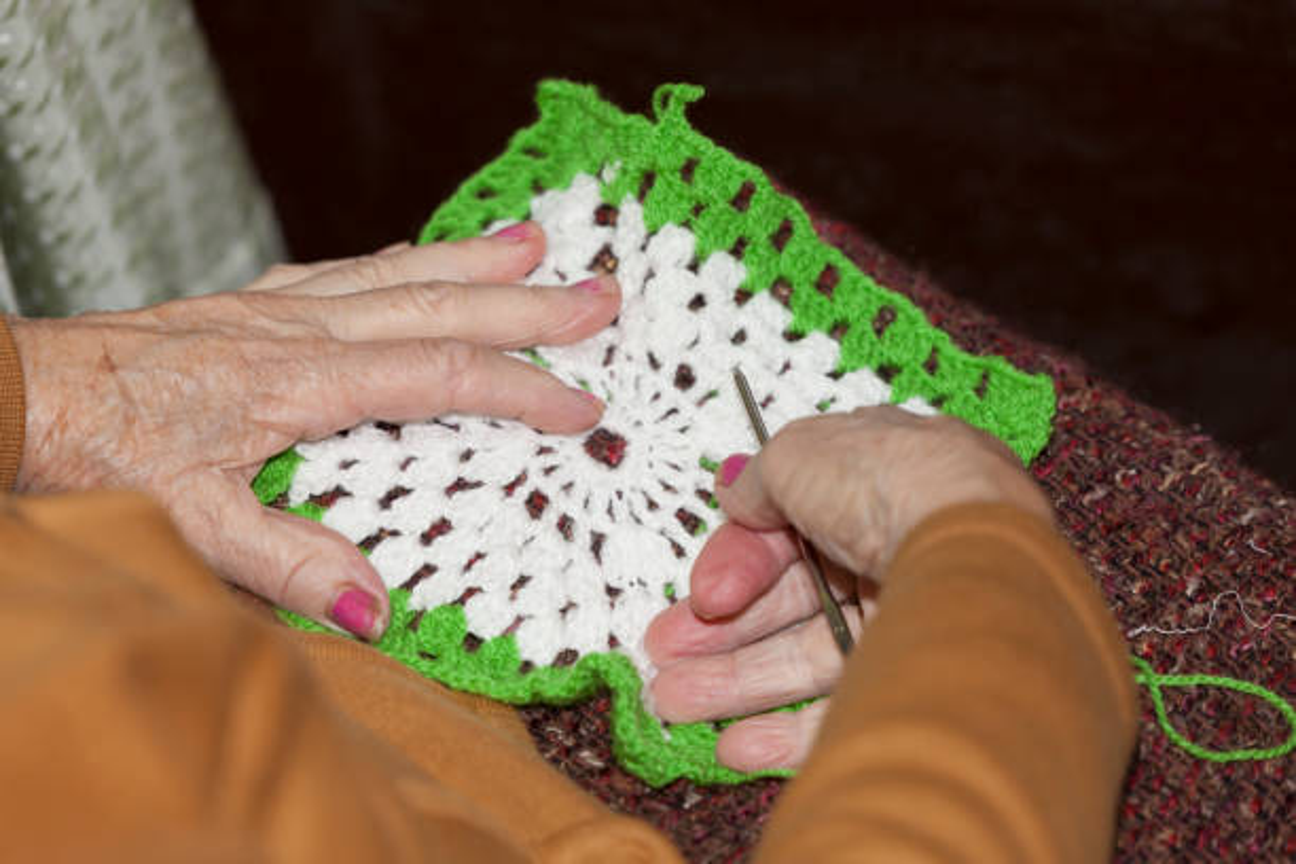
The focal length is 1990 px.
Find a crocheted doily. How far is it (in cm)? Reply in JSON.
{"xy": [661, 369], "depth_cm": 56.4}
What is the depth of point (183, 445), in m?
0.525
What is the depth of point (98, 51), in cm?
69.7
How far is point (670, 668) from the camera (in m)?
0.516
